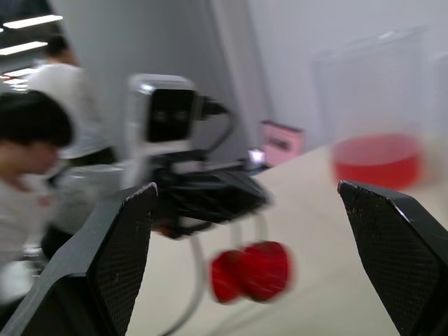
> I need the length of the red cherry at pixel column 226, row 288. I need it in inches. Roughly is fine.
1
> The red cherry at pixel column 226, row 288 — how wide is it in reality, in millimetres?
15
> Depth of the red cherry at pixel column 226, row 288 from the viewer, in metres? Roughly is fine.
0.16
